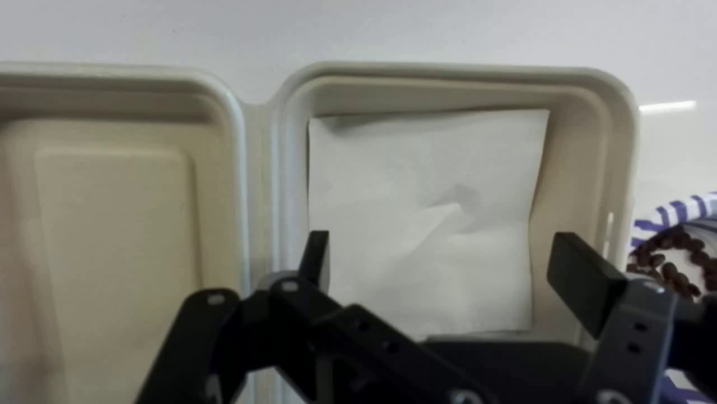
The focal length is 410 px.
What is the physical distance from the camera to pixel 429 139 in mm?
202

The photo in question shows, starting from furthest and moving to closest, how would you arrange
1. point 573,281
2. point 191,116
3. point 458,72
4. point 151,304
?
point 151,304, point 191,116, point 458,72, point 573,281

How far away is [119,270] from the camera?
0.21m

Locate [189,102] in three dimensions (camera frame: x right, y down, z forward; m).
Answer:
(-0.073, -0.043, 0.175)

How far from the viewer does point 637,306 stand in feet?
0.33

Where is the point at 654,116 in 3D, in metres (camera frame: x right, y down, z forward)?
(0.157, -0.047, 0.221)

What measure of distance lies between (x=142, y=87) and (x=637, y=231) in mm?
230

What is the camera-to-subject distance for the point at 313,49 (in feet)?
0.66

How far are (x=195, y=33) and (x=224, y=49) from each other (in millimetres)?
15

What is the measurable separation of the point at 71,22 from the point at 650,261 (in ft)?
1.07

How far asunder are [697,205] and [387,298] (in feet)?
0.51

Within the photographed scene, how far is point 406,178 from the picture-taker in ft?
0.69

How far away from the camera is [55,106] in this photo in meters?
0.18

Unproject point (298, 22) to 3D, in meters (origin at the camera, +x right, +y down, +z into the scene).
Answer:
(-0.030, -0.087, 0.198)

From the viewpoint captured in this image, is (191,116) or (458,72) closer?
(458,72)

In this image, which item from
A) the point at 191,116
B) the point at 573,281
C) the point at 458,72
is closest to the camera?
the point at 573,281

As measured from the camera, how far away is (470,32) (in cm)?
20.4

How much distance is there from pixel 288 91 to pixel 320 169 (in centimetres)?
4.3

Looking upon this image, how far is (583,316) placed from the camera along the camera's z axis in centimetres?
13.5

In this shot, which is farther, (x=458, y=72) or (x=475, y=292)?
(x=475, y=292)

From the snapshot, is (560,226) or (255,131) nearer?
(255,131)

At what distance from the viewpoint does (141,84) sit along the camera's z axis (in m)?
0.16

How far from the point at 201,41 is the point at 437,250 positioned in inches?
6.18
